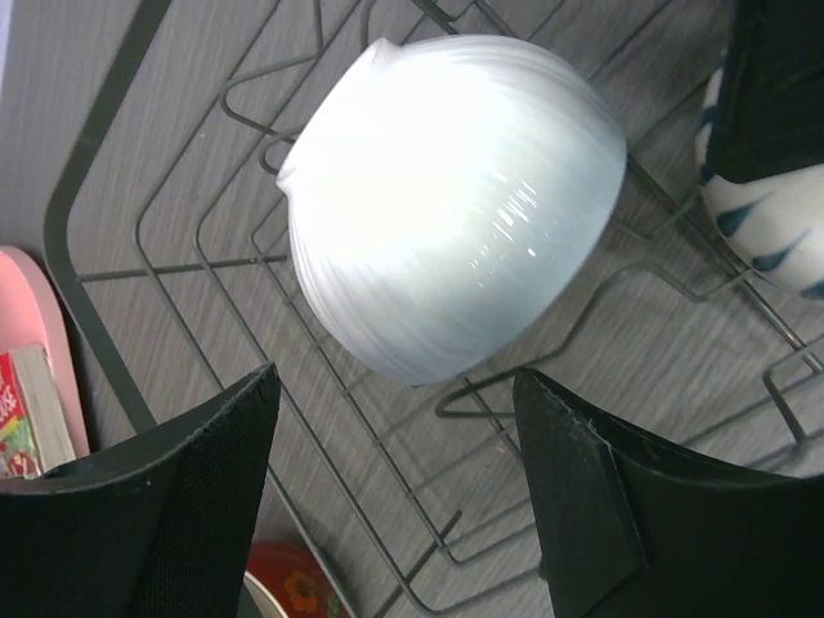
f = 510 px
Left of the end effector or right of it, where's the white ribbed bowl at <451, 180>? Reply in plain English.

The side of the gripper that the white ribbed bowl at <451, 180> is on is the right.

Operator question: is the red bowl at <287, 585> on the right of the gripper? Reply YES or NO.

NO

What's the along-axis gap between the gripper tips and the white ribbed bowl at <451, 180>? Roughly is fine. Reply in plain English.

The fingertips would draw even with the white ribbed bowl at <451, 180> after a forward move of 0.02 m.

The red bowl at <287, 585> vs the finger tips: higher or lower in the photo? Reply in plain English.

In the photo, the red bowl at <287, 585> appears lower than the finger tips.

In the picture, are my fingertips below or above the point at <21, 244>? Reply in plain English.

In the picture, the fingertips are below the point at <21, 244>.

